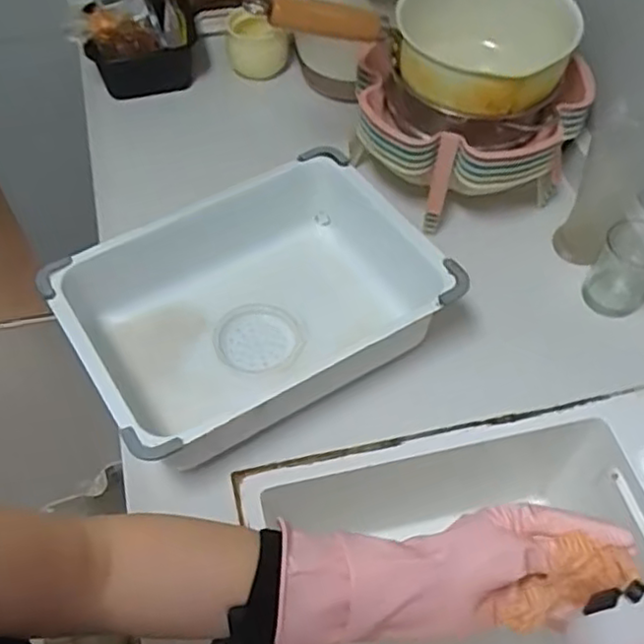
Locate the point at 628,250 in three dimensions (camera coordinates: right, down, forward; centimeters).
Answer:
(32.7, -7.3, 75.7)

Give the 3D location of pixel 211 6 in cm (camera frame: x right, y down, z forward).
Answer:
(-16.8, -46.7, 106.0)

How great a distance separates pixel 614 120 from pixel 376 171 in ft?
0.92

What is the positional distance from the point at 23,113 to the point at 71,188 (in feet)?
0.69

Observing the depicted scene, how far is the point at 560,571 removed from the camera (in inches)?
17.07

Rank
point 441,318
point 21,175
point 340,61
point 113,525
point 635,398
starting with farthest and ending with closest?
point 21,175 → point 340,61 → point 441,318 → point 635,398 → point 113,525

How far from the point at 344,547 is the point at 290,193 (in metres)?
0.45

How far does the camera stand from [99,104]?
98.1cm

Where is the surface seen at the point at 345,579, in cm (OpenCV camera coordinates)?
(1.4, 15.9, 40.4)

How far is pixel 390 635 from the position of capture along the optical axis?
1.384ft

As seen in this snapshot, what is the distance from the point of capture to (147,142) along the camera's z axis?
1038 millimetres

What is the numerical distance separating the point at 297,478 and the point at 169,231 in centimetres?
28.8

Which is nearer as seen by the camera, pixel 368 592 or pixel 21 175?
pixel 368 592

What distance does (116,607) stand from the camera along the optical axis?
38.7cm

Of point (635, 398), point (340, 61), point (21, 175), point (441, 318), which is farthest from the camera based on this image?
point (21, 175)

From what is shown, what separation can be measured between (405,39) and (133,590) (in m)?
0.59

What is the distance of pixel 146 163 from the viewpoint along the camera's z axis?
1.07 meters

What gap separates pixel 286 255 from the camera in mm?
807

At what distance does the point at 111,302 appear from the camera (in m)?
0.73

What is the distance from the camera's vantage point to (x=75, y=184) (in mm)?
1415

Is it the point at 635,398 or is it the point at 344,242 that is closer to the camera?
the point at 635,398

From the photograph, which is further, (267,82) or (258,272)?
(267,82)

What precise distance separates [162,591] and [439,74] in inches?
22.46
